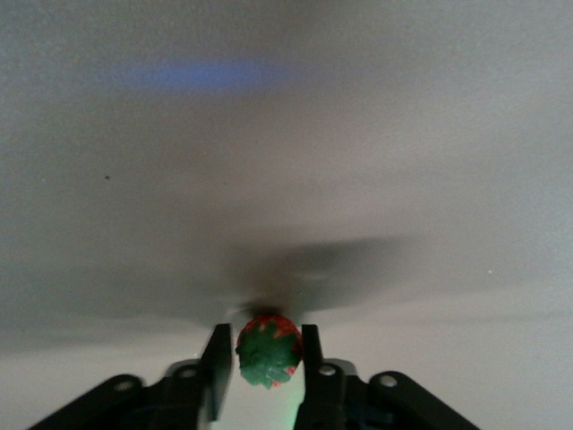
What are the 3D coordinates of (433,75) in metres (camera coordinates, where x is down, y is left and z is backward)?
(-0.036, -0.037, -0.087)

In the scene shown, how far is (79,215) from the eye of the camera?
0.382 feet

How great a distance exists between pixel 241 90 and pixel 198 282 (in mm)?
86

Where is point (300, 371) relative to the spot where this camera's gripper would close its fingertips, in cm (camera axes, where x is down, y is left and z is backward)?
(3.3, -1.8, -4.2)

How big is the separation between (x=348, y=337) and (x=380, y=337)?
0.68 inches

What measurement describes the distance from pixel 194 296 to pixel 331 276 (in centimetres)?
6.0

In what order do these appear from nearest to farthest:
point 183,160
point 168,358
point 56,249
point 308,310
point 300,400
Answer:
1. point 183,160
2. point 56,249
3. point 308,310
4. point 168,358
5. point 300,400

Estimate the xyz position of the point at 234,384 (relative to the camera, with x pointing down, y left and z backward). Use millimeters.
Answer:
(105, 34, -215)

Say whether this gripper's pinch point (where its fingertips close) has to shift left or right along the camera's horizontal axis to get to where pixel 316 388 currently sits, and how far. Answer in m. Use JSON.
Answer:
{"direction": "right", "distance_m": 0.019}

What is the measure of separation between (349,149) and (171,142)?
0.168ft

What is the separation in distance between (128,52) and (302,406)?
9.9cm

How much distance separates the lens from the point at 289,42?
81 millimetres

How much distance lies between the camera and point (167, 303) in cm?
15.4

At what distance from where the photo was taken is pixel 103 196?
0.364 ft

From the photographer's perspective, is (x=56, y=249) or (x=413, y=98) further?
(x=56, y=249)

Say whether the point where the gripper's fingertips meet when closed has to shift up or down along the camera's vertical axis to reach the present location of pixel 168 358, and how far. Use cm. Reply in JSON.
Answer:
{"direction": "down", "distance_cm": 2.0}

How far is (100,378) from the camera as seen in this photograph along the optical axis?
209 mm

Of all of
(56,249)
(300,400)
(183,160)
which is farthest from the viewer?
(300,400)

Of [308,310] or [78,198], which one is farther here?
[308,310]

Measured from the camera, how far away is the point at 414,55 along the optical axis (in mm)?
84

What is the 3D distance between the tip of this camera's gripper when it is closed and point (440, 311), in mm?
85

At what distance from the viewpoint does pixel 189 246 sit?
12.9 cm

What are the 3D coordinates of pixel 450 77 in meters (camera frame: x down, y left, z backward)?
(-0.035, -0.041, -0.088)

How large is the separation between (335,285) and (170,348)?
0.099m

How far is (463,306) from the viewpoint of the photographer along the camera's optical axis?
0.539 feet

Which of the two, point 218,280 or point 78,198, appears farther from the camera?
point 218,280

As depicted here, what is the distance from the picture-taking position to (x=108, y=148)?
0.099 metres
